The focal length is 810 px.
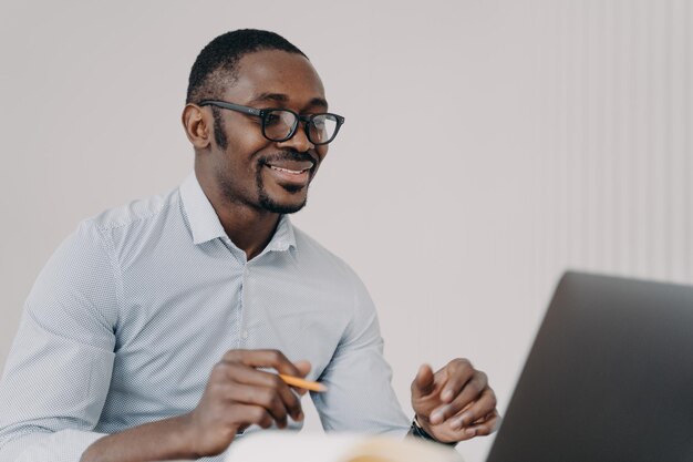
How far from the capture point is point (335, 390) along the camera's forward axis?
166cm

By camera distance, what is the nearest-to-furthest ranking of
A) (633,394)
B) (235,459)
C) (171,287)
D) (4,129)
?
(235,459) < (633,394) < (171,287) < (4,129)

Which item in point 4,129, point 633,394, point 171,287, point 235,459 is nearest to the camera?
point 235,459

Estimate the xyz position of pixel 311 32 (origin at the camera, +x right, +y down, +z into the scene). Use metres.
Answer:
(-0.13, -0.74, 3.01)

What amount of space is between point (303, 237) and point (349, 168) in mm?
1264

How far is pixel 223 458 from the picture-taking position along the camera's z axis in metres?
1.43

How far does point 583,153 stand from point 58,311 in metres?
2.16

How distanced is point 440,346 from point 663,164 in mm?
1028

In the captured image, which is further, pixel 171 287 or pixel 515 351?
pixel 515 351

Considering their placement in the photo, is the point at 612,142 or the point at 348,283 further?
the point at 612,142

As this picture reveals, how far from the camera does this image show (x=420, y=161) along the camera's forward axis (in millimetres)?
3018

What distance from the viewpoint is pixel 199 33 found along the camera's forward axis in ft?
9.52

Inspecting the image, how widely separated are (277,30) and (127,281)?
5.78ft

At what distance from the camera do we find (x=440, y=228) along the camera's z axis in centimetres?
300

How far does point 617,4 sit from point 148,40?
168cm

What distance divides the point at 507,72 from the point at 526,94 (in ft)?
0.35

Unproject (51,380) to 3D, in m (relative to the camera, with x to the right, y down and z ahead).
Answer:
(-0.45, 0.23, 1.24)

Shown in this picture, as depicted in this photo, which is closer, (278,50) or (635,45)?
(278,50)

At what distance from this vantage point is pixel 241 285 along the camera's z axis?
1563mm

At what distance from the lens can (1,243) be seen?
2660 millimetres

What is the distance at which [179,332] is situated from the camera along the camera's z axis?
1.49m

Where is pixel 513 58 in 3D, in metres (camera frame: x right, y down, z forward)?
(0.62, -0.64, 3.00)

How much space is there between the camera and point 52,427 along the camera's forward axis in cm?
123
